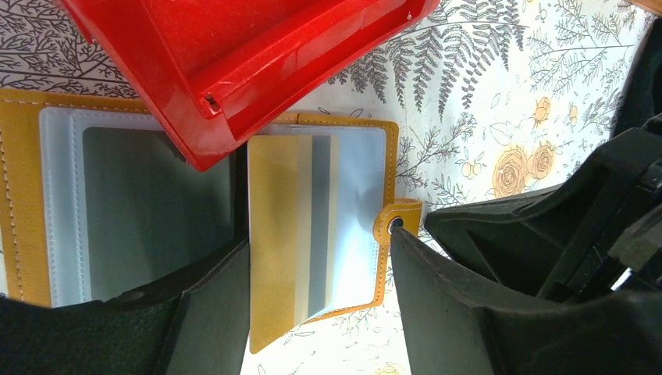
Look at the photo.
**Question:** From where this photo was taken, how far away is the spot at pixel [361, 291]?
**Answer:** Maybe 18.5 centimeters.

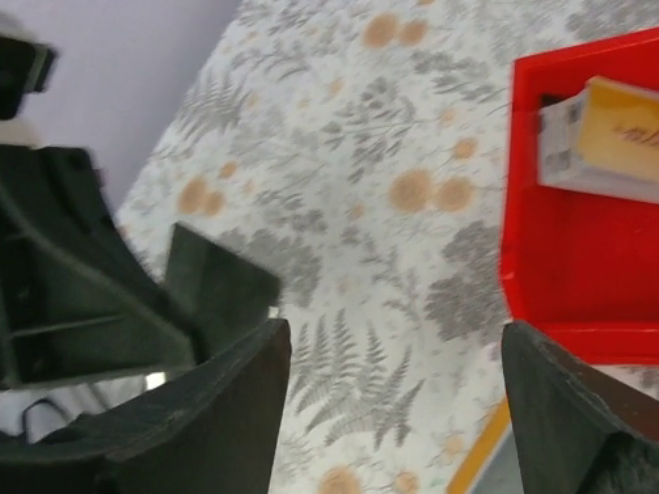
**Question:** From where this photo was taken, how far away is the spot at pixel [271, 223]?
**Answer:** Maybe 54.2 centimeters.

